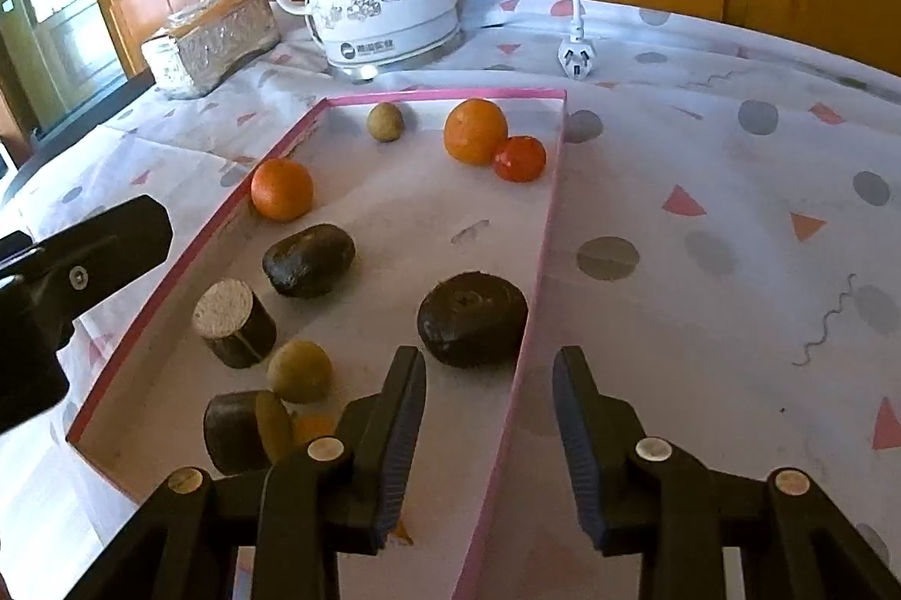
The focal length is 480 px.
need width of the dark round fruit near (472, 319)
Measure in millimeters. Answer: 42 millimeters.
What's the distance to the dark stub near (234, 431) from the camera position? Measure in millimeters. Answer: 140 millimeters.
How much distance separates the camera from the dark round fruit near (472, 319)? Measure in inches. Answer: 7 inches.
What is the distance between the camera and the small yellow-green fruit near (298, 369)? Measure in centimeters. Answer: 17 centimeters.
